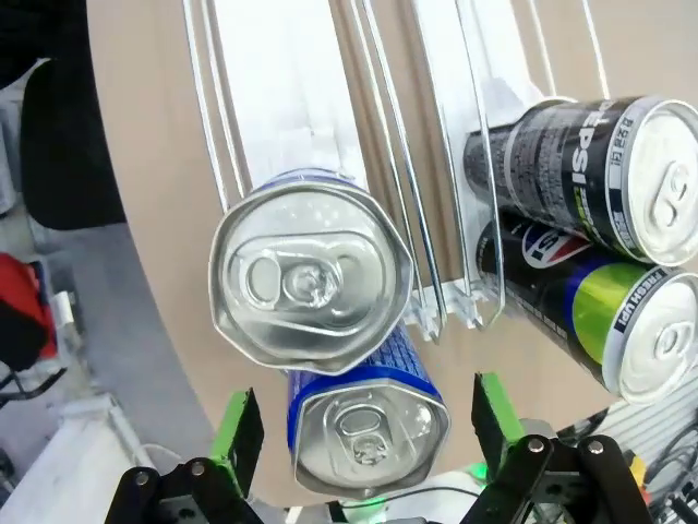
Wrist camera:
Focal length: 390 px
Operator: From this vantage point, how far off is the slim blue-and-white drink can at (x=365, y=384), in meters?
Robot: 0.104 meters
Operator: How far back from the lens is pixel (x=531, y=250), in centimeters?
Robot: 17.5 centimeters
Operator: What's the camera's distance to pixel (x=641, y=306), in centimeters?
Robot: 10.6 centimeters
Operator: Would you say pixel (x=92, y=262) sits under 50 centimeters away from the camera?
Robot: no
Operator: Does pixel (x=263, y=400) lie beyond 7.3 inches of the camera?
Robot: yes
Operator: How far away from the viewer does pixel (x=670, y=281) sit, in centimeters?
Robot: 10.5 centimeters
